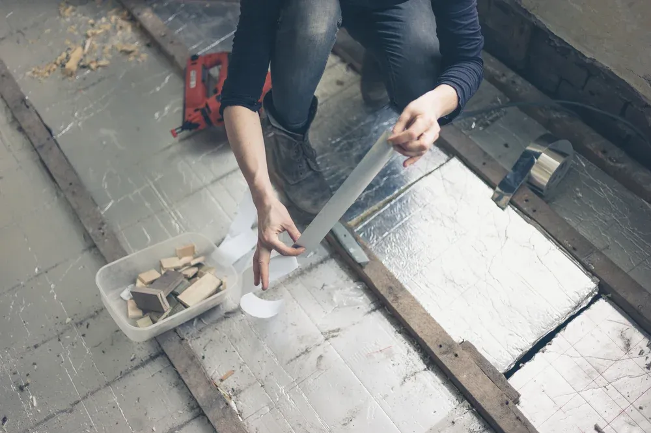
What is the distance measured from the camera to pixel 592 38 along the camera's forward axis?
1.92 meters

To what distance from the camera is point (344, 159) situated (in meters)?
2.13

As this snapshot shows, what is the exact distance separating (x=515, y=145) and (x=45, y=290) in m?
1.70

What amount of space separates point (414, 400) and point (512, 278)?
0.51 metres

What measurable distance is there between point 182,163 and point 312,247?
773 mm

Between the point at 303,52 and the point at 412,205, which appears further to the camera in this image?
the point at 412,205

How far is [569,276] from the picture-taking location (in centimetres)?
185

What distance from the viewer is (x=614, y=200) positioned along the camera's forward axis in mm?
2006

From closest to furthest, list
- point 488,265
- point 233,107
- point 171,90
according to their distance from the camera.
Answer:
point 233,107, point 488,265, point 171,90

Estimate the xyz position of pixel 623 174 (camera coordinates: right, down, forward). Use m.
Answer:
(1.03, -0.15, 2.01)

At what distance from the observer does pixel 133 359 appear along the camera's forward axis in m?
1.74

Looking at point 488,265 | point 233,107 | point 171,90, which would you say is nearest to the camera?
point 233,107

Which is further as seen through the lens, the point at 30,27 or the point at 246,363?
the point at 30,27

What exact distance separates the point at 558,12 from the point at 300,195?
3.52ft

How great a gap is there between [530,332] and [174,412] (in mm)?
1078

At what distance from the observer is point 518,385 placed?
5.52 ft

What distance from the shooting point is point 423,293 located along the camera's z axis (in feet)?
6.06

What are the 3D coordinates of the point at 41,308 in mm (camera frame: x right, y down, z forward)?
(-896, 291, 1830)

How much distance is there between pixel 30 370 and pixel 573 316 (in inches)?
64.8

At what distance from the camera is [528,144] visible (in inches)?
83.4

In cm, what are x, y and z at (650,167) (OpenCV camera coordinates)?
(114, -17, 204)

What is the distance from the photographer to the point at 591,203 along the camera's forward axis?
200 cm

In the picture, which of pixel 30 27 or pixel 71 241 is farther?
pixel 30 27
